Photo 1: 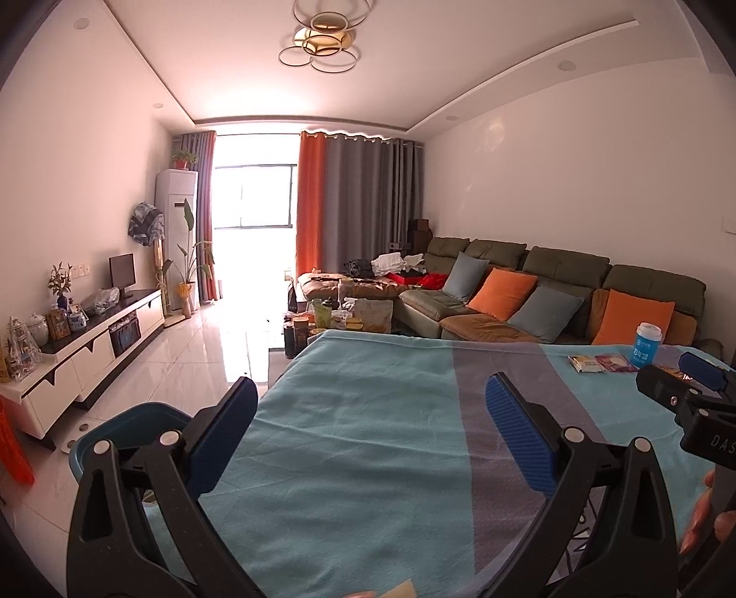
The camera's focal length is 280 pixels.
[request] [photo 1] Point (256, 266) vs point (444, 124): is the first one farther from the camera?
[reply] yes
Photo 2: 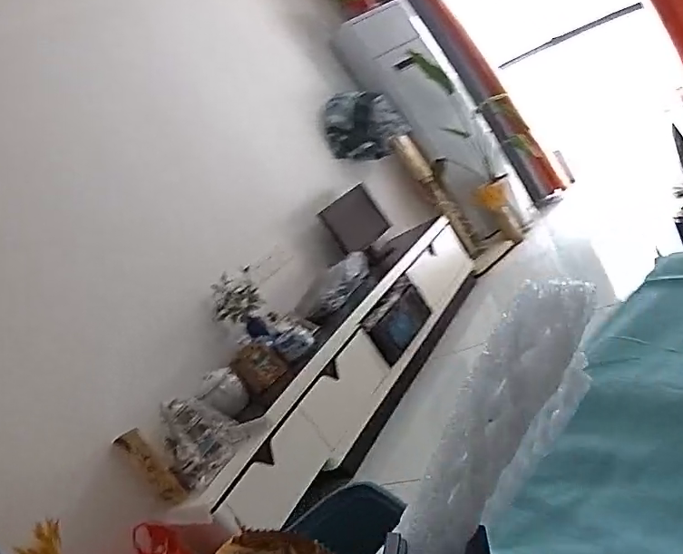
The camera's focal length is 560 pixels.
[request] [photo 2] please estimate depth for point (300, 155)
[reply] 290 centimeters
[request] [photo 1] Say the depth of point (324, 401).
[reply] 28 centimeters
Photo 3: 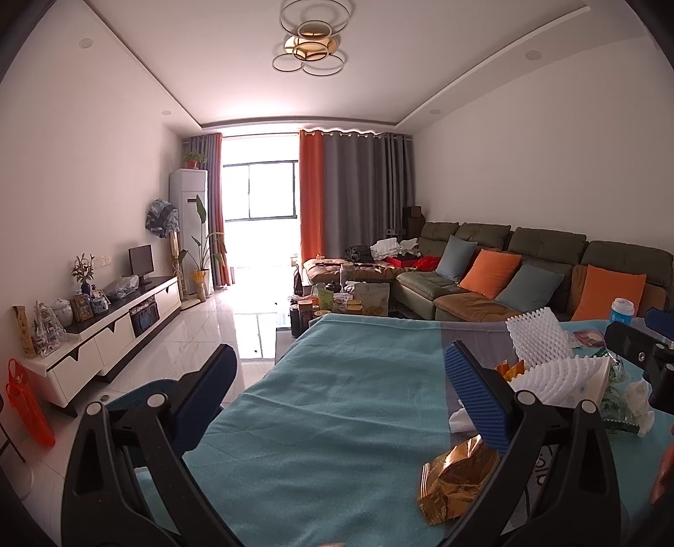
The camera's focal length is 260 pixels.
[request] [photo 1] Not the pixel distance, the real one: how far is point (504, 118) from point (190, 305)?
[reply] 378 centimeters
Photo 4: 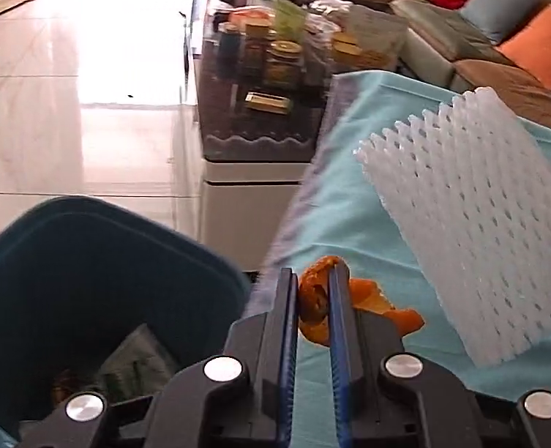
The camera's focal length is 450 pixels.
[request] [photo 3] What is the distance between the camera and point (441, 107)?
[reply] 258 centimeters
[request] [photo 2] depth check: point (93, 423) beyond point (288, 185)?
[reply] no
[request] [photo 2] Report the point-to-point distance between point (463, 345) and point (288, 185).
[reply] 117 centimeters
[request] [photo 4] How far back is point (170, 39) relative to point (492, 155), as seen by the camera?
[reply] 193 centimeters
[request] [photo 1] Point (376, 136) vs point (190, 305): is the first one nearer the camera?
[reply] no
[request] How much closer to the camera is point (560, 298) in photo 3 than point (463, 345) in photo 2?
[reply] 111 centimeters
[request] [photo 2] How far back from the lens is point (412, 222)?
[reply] 324 centimeters
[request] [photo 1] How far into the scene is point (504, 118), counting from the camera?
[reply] 210 centimeters
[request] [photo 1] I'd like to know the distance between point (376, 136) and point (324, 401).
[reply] 391 centimeters
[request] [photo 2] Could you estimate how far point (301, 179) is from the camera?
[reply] 284 centimeters
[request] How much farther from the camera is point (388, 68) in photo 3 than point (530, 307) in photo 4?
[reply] 183 centimeters
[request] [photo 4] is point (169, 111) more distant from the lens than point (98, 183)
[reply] yes
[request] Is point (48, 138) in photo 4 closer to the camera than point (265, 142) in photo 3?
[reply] yes
